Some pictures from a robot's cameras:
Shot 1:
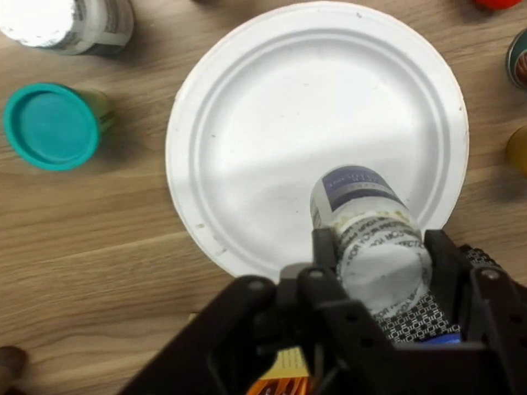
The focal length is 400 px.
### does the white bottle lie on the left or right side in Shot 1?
Left

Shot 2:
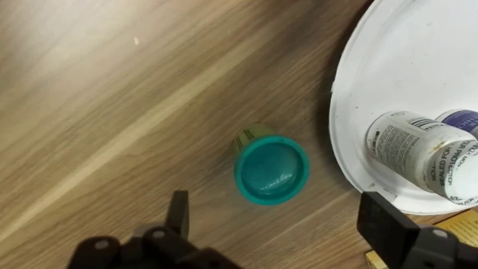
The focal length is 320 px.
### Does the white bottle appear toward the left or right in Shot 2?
Right

